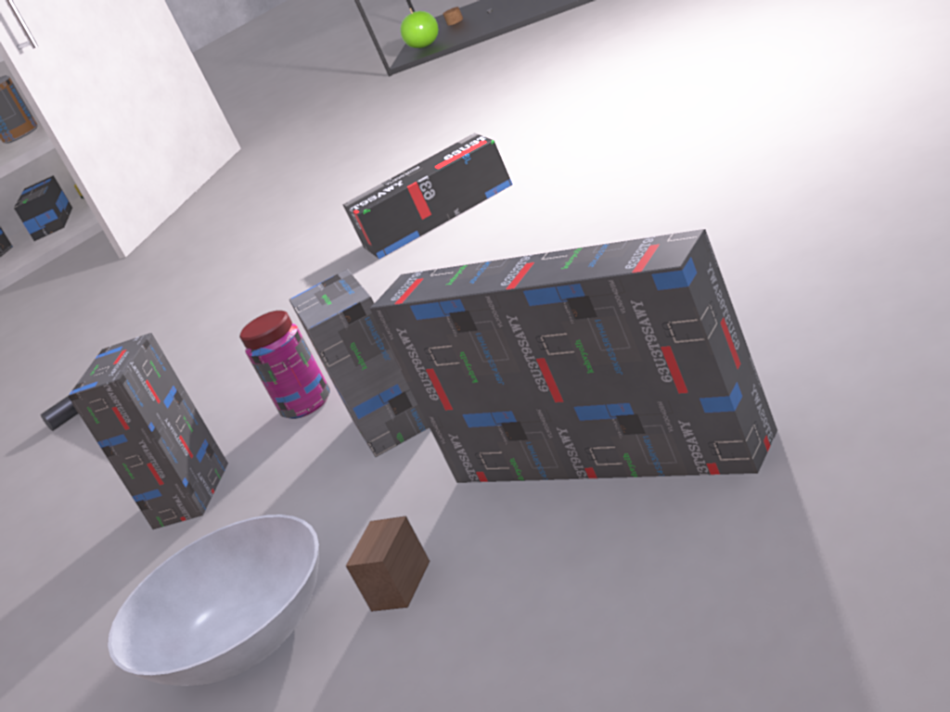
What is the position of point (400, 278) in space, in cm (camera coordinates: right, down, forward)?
(-6.4, -6.6, 112.5)

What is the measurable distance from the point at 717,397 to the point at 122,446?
0.605 meters

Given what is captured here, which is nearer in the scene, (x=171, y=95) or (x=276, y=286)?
(x=276, y=286)

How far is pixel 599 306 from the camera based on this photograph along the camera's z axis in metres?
0.986

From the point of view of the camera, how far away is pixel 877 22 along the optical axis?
1755 millimetres

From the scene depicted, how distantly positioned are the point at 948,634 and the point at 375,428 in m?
0.612

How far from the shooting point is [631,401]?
3.369 feet

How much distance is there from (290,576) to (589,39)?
1.377 meters

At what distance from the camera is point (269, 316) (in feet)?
4.614

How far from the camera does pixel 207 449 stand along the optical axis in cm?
136.2

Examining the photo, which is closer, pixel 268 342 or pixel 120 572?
pixel 120 572

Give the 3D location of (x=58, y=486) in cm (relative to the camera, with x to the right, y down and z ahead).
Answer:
(-47.9, 15.0, 152.3)

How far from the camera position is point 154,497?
1.312 meters

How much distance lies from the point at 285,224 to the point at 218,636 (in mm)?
1024

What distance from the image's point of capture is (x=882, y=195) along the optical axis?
1325 mm

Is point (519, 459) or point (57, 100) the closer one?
point (519, 459)

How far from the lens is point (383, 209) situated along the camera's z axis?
5.643 feet
